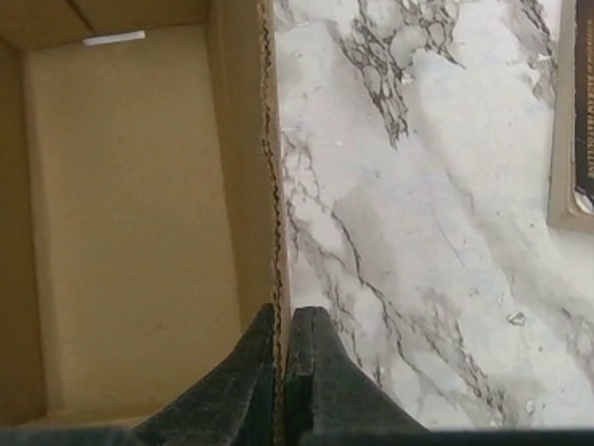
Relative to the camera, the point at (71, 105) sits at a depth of 297 mm.
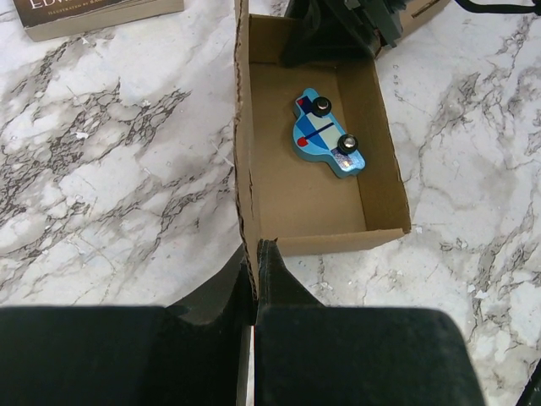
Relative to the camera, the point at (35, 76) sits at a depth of 259 mm.
